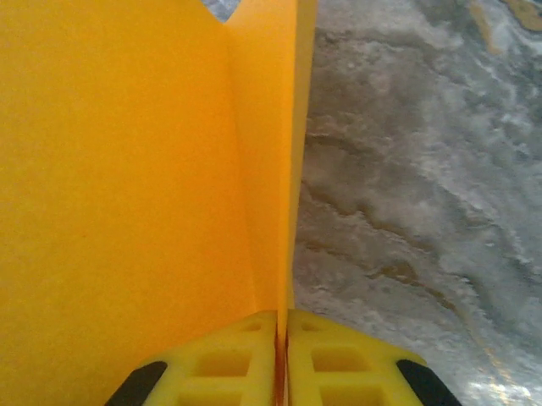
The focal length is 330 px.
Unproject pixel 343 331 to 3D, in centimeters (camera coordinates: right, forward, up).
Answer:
(1.6, 7.5, -2.9)

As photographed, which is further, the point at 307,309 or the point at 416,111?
the point at 307,309

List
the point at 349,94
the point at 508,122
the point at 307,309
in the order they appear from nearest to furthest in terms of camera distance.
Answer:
the point at 508,122 < the point at 349,94 < the point at 307,309

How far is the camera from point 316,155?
111 millimetres

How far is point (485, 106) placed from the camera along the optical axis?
8.3 centimetres

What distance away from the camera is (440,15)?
0.085 meters

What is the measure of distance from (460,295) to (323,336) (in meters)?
0.047

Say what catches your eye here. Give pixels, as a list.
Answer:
- folded orange-yellow paper sheet [127,169]

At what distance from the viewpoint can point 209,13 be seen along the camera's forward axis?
11.9 centimetres

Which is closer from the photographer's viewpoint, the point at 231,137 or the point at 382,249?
the point at 382,249

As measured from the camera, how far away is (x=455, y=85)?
86 millimetres

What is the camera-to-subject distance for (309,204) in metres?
0.115

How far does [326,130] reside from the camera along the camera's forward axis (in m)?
0.107

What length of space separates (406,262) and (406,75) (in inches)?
2.14

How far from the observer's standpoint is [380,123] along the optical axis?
0.320ft

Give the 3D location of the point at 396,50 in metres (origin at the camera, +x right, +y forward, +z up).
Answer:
(0.034, 0.092, 0.043)

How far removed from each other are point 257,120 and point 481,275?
0.084 meters
